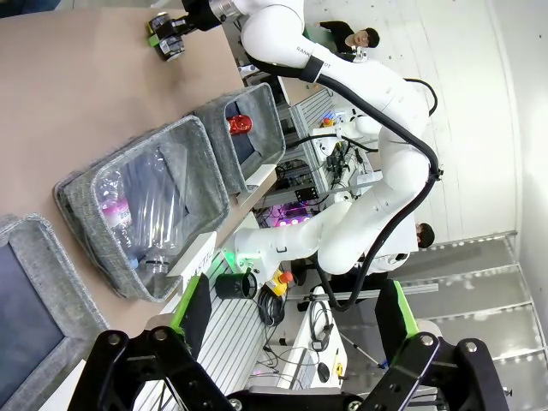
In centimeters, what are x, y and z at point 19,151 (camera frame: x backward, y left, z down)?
(-33.8, 37.1, -8.5)

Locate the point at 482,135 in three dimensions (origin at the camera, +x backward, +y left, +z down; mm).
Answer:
(-2625, -2140, -763)

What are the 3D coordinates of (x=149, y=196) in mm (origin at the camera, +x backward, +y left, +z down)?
(-556, 235, -26)

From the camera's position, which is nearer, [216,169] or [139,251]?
[139,251]

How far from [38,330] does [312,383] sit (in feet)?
3.37

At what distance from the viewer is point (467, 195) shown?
2.99 meters

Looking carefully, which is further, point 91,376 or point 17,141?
point 17,141

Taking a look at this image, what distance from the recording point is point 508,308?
229.3 cm

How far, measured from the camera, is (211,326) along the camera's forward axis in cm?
84.9

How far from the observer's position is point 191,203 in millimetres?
644

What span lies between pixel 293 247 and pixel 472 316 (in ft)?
8.34

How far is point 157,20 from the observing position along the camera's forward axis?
1.873ft

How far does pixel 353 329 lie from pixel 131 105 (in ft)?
9.77

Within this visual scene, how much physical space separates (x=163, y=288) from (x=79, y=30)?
49.9 cm

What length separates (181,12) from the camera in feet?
2.29

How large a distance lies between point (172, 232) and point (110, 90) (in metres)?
0.30

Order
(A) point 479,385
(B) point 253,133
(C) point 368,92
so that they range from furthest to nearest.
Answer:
(B) point 253,133 → (C) point 368,92 → (A) point 479,385

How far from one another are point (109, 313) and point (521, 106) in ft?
11.09

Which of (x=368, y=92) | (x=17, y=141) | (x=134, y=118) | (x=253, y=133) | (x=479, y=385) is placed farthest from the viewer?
(x=253, y=133)

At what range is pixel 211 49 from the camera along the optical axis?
0.81 m

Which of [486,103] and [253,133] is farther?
[486,103]

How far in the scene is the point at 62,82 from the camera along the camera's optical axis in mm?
406

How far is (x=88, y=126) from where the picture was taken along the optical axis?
45.4 cm
